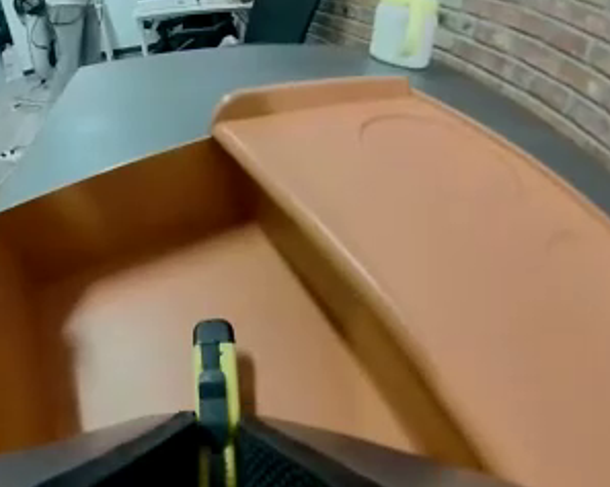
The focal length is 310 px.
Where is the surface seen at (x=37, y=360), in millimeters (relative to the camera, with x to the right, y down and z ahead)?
(-116, 53, 98)

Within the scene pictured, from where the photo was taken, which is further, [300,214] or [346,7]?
[346,7]

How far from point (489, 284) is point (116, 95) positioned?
0.455 m

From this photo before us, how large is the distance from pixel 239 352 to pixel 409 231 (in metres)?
0.085

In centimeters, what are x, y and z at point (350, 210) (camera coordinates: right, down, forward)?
(1.6, -1.1, 10.9)

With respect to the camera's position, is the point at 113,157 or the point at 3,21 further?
the point at 3,21

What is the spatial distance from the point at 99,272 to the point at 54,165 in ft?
0.548

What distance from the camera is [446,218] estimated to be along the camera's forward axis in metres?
0.114

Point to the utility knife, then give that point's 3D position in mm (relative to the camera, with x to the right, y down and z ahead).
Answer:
(214, 377), at (-32, 51, 106)

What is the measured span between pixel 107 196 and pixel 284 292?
3.96 inches

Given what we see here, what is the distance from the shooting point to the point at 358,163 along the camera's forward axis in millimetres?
131

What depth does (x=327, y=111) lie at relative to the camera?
0.162 metres

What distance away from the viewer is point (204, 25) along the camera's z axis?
4.831ft

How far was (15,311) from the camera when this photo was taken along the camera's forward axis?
94 millimetres

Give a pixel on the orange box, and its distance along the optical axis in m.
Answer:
(107, 292), 0.134 m

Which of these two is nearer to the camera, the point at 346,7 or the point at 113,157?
the point at 113,157

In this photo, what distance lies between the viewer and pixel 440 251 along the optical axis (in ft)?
0.335

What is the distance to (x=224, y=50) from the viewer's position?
1.814 feet

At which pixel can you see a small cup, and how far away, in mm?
(405, 17), 498 mm

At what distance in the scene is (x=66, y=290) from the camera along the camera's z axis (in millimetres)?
129
